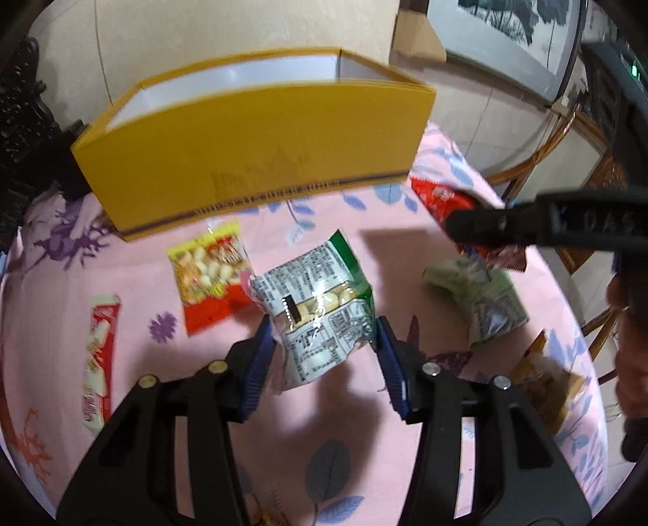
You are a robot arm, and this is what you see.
**Question:** does the point at (182, 159) exceed 40 centimeters in distance from the camera
Reply YES or NO.
**Answer:** NO

**Question:** Next: the pink tablecloth near (364, 425) or the point at (329, 362), which is closer to the camera?
**Answer:** the point at (329, 362)

**Question:** The green-edged silver snack packet near (319, 311) is how far from the camera? Give it in centimetres.
**Answer:** 11.2 centimeters

**Question:** Nearer to camera: the point at (376, 265), or the point at (361, 442)?
**Answer:** the point at (361, 442)

